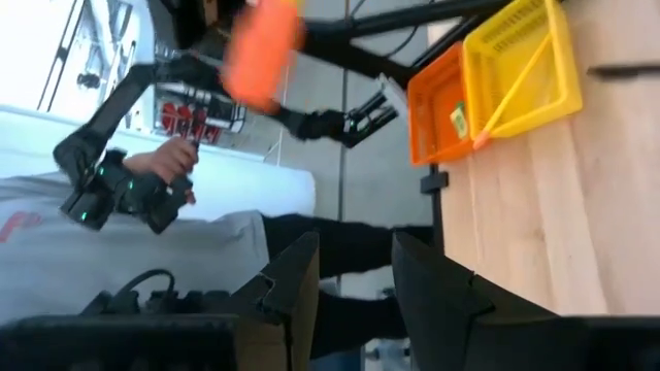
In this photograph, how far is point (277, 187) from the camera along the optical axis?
9.330 ft

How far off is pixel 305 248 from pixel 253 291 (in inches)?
1.01

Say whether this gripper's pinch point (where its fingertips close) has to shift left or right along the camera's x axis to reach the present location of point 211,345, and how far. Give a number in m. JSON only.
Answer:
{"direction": "left", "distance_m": 0.023}

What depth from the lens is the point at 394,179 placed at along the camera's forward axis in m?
2.007

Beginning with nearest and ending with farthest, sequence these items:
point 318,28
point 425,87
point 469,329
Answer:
point 469,329
point 318,28
point 425,87

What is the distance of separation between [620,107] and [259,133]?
13.048 feet

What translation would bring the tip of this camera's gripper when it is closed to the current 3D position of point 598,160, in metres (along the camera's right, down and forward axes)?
(0.263, -0.046, 0.223)

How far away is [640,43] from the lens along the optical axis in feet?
1.040

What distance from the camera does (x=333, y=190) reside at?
2.730m

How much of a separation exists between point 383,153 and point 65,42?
10.487 feet

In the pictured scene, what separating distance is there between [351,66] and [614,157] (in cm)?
35.4

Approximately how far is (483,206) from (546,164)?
0.095 m

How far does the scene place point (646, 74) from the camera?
1.017 feet

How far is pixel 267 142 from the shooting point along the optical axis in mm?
3987

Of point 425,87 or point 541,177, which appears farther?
point 425,87

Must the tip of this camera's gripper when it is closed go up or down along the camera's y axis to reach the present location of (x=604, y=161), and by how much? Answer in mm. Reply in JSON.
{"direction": "up", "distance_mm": 45}

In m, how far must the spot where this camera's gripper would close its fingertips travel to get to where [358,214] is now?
2.221

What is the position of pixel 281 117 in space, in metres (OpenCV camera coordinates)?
(-0.100, -0.152, 0.729)

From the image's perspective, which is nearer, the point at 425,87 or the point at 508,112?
the point at 508,112

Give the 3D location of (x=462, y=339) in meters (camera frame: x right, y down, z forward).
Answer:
(0.026, 0.029, 0.064)

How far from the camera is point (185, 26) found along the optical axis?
0.572 feet

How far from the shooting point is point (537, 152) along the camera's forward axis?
39.2cm

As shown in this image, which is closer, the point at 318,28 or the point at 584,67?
the point at 584,67

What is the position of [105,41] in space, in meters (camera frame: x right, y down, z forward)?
(-2.212, -1.462, 3.303)

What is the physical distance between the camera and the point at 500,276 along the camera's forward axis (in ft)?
1.339

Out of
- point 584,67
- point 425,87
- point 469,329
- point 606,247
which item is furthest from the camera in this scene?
point 425,87

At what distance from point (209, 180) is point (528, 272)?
2.460 meters
